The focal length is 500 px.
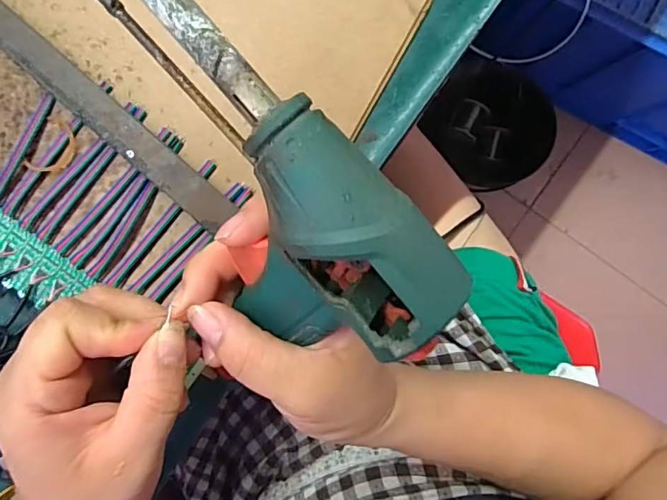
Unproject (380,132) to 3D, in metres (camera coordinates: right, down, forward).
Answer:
(0.026, -0.069, 0.298)

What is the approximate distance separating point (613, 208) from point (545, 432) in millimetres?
974

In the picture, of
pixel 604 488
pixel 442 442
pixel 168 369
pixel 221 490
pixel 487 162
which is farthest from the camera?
pixel 487 162

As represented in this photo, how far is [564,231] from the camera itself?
43.56 inches

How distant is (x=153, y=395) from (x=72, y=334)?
0.037 meters

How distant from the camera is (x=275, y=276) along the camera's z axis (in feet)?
0.633

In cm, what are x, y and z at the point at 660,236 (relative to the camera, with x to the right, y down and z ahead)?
(68.9, -3.1, 114.9)

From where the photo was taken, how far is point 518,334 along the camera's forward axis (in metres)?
0.441

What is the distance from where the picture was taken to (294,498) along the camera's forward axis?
381mm

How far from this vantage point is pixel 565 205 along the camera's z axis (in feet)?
3.638

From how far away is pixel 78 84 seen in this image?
0.868ft

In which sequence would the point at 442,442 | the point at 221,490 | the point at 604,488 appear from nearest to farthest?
1. the point at 442,442
2. the point at 604,488
3. the point at 221,490

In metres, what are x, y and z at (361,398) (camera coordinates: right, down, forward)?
(0.011, 0.063, 0.219)

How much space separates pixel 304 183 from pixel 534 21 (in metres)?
0.801

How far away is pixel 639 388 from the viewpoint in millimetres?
1106

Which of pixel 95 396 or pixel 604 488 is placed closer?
pixel 95 396

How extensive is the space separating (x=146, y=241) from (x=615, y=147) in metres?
1.086

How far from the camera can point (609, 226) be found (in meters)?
1.124

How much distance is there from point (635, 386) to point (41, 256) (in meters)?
1.169

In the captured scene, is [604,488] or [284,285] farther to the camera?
[604,488]

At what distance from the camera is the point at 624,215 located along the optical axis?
113.2cm

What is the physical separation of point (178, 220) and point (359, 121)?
120 millimetres
